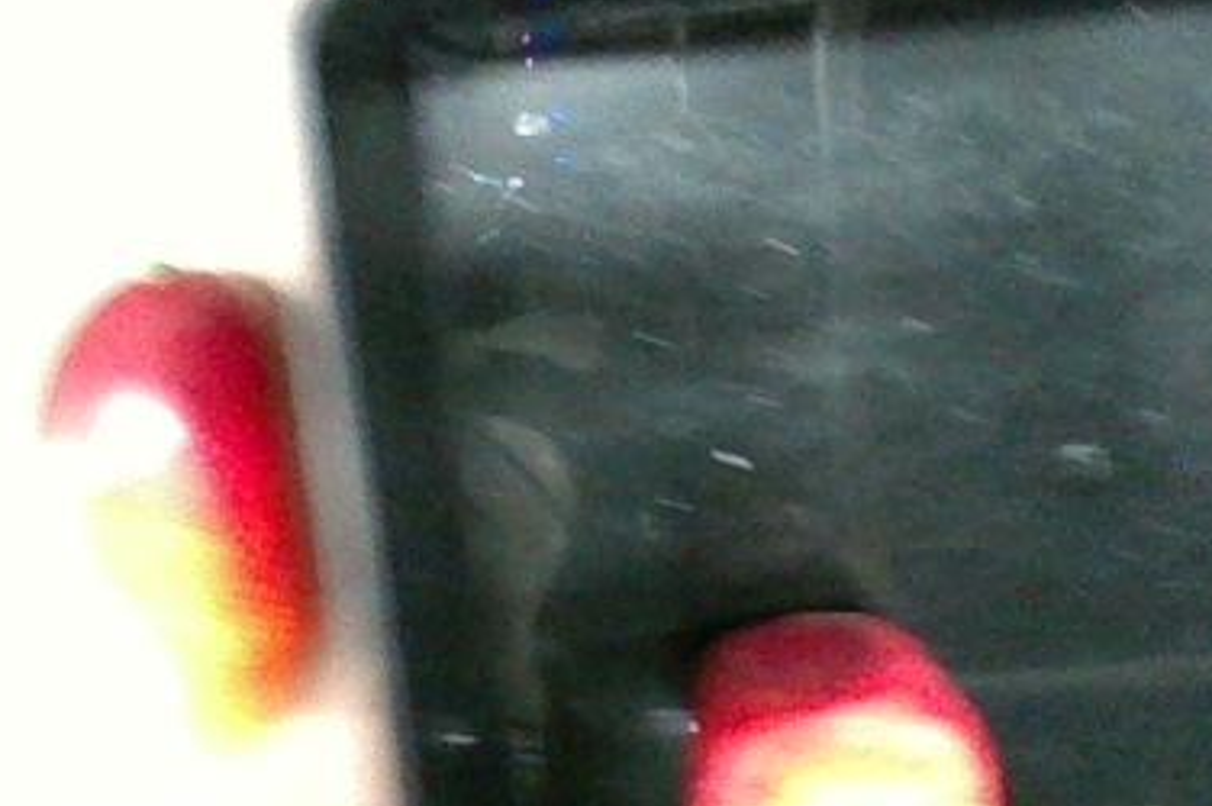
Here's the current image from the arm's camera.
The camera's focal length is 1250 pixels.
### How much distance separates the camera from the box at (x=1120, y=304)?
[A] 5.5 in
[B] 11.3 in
B

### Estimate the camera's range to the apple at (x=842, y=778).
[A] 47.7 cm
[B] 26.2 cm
B

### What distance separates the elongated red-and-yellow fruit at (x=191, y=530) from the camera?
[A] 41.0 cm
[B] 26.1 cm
B

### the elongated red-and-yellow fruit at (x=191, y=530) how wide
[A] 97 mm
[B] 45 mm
B

